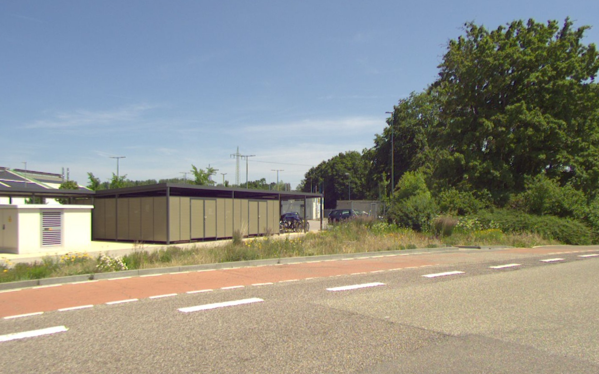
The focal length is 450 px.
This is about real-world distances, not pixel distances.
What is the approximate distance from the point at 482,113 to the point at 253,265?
23.1 m

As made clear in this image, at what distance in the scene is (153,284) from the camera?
27.7ft

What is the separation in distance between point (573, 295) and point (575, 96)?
2321 cm

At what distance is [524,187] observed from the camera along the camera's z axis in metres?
27.7

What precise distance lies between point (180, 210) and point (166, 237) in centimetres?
148

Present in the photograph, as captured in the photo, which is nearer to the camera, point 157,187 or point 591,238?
point 157,187

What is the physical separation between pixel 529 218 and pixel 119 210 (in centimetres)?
2135

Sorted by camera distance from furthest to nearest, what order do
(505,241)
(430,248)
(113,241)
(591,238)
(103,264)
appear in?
(591,238) > (113,241) > (505,241) > (430,248) > (103,264)

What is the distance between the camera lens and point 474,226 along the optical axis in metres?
21.5

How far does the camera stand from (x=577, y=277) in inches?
412

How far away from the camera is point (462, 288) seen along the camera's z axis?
8.66m

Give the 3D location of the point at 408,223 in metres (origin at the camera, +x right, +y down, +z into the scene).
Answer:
(6.30, 2.04, 26.28)

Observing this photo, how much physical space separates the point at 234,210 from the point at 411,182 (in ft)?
36.8

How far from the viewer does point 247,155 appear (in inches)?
2295

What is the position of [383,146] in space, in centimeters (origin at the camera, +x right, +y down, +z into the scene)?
(1000, -468, 5482)

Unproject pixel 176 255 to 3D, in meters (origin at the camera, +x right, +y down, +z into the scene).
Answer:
(-3.69, 1.97, 13.27)

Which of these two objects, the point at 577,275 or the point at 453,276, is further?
the point at 577,275

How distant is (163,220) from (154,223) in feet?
2.21

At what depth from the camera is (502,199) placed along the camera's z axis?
87.9ft

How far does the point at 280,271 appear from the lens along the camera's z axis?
34.3ft

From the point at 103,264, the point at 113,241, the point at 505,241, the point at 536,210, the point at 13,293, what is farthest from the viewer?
the point at 536,210

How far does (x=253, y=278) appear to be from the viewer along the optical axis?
9.30m

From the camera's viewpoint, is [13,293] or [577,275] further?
[577,275]
